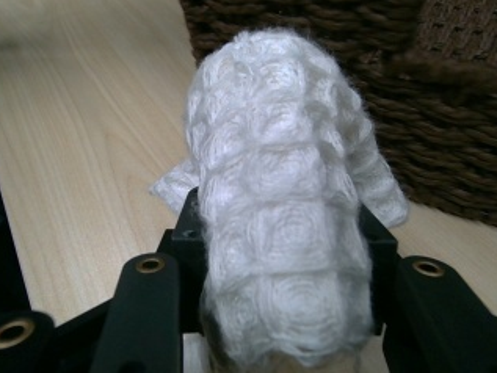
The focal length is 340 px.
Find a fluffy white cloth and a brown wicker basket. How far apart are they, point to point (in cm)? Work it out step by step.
Fluffy white cloth: pixel (284, 166), depth ≈ 6.5 cm
Brown wicker basket: pixel (493, 133), depth ≈ 12.6 cm
Difference in the image plane ≈ 8.8 cm
Depth difference = 12.6 - 6.5 = 6.1 cm
Total distance = sqrt(difference in the image plane^2 + depth difference^2) = sqrt(8.8^2 + 6.1^2) = 10.7 cm
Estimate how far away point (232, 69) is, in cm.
7.8
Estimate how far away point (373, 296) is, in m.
0.073
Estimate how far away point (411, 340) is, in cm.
6.2
